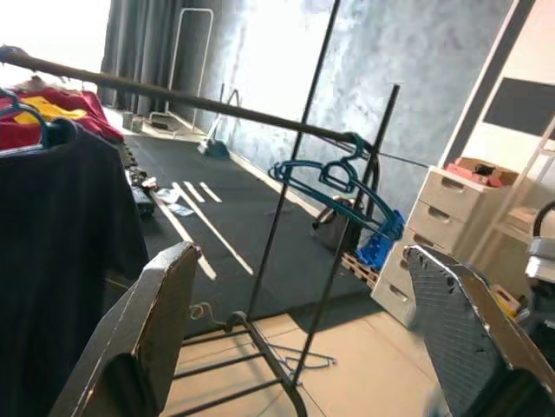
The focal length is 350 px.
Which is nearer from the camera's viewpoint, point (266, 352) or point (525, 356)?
point (525, 356)

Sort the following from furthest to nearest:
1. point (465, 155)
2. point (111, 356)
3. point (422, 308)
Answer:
point (465, 155)
point (422, 308)
point (111, 356)

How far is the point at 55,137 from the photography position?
45.2 cm

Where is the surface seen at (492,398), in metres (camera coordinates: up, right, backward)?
(-0.037, 0.041, -0.068)

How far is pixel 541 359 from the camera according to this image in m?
0.07

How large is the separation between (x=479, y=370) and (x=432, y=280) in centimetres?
2.8

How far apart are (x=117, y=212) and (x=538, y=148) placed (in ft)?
4.48

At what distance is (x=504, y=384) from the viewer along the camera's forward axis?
0.07 meters

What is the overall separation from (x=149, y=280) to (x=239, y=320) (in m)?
1.30

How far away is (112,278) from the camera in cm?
52.1

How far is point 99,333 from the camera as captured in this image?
0.07 m

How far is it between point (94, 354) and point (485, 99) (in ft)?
6.20

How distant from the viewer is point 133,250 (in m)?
0.54

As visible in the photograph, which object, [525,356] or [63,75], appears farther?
[63,75]

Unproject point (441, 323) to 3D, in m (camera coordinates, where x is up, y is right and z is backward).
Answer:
(-0.030, 0.041, -0.089)

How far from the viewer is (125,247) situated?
0.52m

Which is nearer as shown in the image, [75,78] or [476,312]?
[476,312]

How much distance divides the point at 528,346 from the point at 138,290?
0.264 feet

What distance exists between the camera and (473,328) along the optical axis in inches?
2.95

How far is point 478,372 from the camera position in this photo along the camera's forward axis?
7.2 centimetres

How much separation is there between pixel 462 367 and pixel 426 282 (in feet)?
0.09

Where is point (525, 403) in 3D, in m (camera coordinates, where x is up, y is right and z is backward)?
(-0.036, 0.045, -0.065)

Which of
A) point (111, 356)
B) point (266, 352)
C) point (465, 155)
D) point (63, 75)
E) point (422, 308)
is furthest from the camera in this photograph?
point (465, 155)
